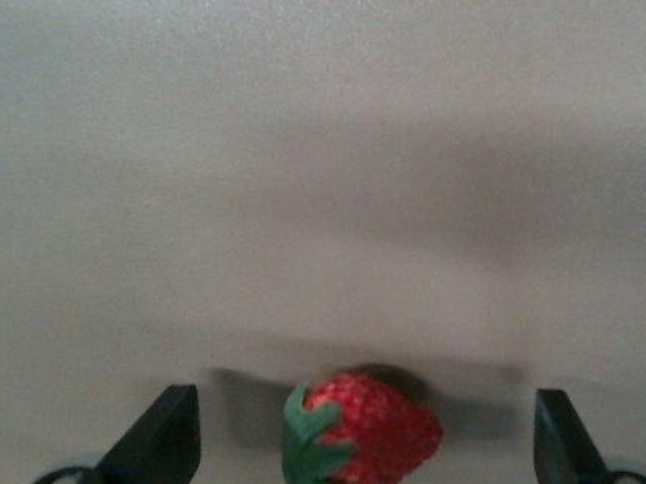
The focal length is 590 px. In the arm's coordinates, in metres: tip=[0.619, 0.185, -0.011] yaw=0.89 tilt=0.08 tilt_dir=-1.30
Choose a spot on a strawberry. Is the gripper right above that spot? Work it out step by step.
Strawberry: pixel (358, 437)
Going straight down, the gripper lands at: (372, 403)
Error right in the image ~ 0.000 m
Error up in the image ~ 0.010 m (as if seen from straight overhead; perspective puts the point's pixel below the landing spot)
Image right, in the arm's axes = (cos(yaw), sin(yaw)) = (cos(0.89), sin(0.89)) = (0.629, 0.777)
Image up, in the arm's axes = (-sin(yaw), cos(yaw)) = (-0.777, 0.629)
Move = error right * image right + error up * image up = 0.000 * (0.629, 0.777) + 0.010 * (-0.777, 0.629) = (-0.008, 0.006) m
Target = tip + move = (0.619, 0.185) + (-0.008, 0.006) = (0.611, 0.191) m
Distance to move = sqrt((-0.008)**2 + 0.006**2) = 0.010 m
Lined up (within 0.02 m)? 0.010 < 0.02, so yes
